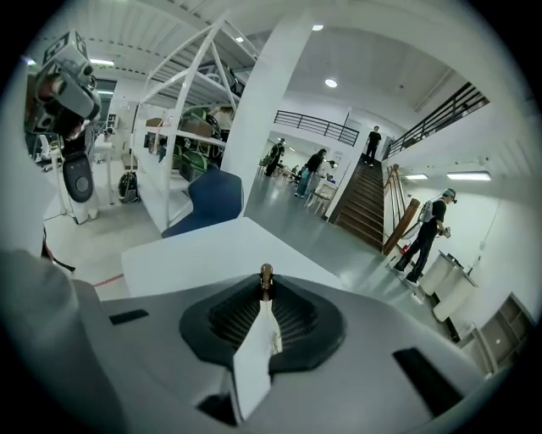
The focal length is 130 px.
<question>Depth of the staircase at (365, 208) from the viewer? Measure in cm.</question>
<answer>275.8 centimetres</answer>
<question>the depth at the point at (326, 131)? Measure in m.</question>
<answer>4.777 metres</answer>
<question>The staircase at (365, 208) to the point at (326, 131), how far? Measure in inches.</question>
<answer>159.5 inches</answer>
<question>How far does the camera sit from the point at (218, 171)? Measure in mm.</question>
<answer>940 millimetres</answer>
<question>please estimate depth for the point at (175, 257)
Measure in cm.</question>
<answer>35.8 centimetres</answer>
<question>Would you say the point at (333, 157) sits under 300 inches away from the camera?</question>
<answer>Yes</answer>
